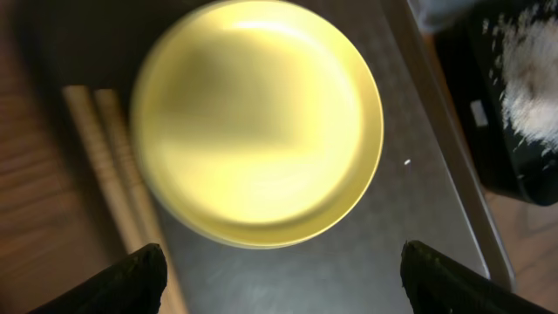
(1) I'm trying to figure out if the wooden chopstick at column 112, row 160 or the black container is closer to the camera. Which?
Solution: wooden chopstick
